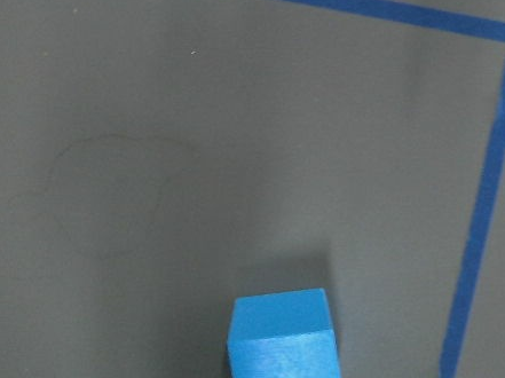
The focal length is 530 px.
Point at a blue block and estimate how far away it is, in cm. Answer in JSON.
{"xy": [282, 347], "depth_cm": 19.9}
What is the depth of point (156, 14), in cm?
21.9
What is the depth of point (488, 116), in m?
0.227
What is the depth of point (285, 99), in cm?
22.5
